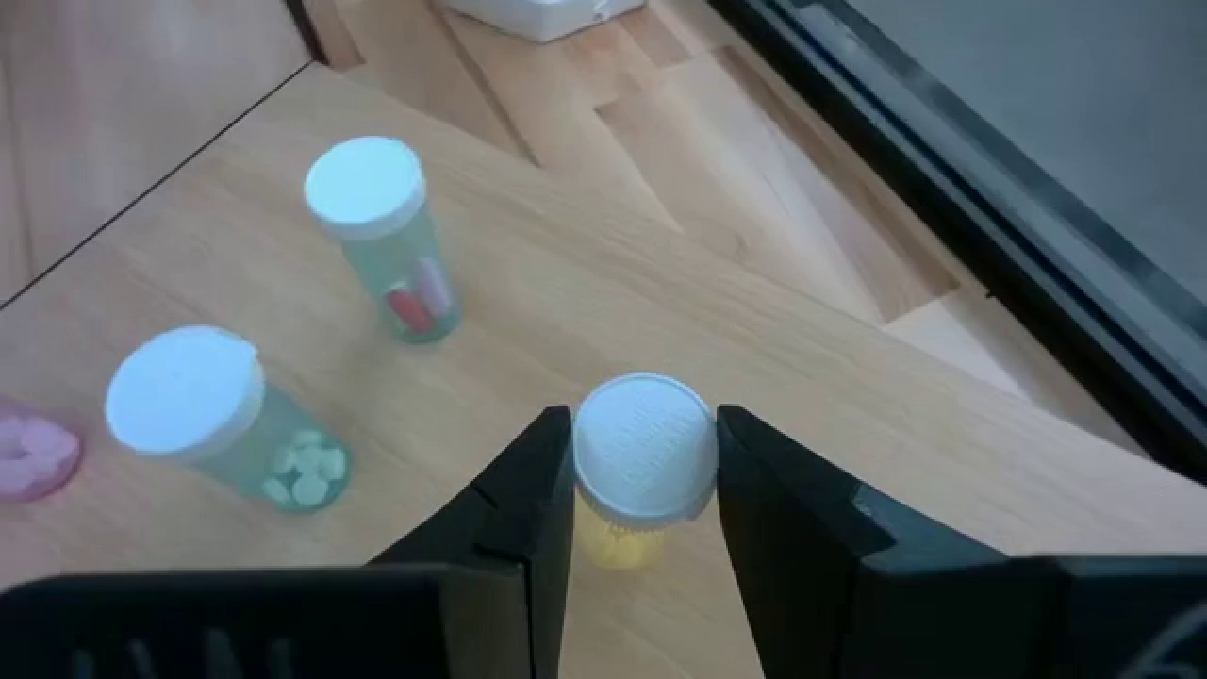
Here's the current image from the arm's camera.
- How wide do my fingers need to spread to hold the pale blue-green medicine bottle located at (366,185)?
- I'd put it at 2.3 centimeters.
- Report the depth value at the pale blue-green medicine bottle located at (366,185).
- Roughly 13.8 centimeters.
